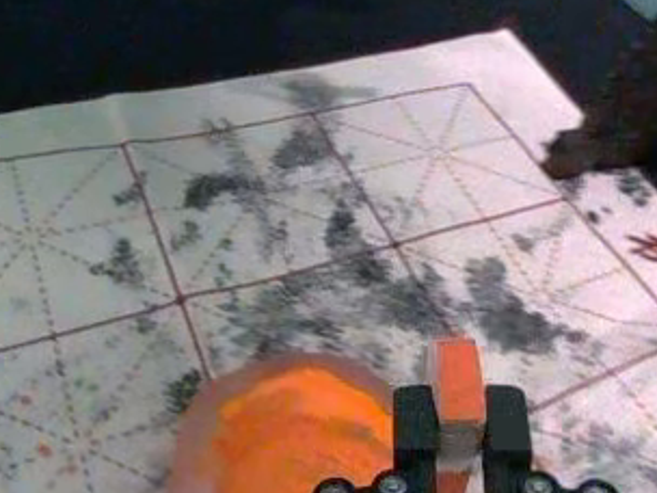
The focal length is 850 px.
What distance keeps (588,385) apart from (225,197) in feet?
0.60

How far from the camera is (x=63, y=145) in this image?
0.41m

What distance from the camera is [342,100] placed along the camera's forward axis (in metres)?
0.46

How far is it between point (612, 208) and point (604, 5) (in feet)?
0.67

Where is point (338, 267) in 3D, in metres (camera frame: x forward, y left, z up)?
(0.379, -0.005, -0.008)

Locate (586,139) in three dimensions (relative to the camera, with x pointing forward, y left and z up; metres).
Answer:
(0.418, -0.131, 0.054)

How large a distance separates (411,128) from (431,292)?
0.11 metres

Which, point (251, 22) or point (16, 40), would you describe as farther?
point (251, 22)

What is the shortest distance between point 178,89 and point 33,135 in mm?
76

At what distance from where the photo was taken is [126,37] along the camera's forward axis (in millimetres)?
478

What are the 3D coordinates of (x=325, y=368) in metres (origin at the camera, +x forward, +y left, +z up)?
(0.325, 0.000, -0.044)

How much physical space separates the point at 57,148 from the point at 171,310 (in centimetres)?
11.2

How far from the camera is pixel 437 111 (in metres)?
0.46

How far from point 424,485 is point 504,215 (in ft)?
0.92

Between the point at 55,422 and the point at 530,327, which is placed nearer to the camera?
the point at 55,422

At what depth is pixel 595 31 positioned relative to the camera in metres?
0.53

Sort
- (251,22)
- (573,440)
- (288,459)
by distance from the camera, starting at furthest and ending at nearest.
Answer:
1. (251,22)
2. (573,440)
3. (288,459)

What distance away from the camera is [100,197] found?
39.4cm

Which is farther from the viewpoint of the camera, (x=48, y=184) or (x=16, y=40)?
(x=16, y=40)

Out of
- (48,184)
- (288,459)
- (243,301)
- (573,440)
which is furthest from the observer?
(48,184)

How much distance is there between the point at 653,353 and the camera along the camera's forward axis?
35.1 centimetres

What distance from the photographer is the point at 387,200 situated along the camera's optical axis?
41.0 centimetres

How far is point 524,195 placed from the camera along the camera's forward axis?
421 mm
